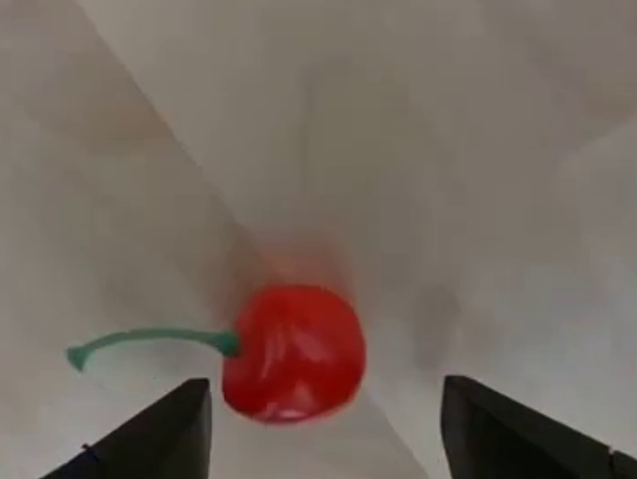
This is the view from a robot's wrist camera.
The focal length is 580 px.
The arm's lateral step to align the jaws with the red cherry @ (x=294, y=351) is 0.7 cm left.
The range from the camera to the red cherry @ (x=294, y=351) is 10.7 cm.
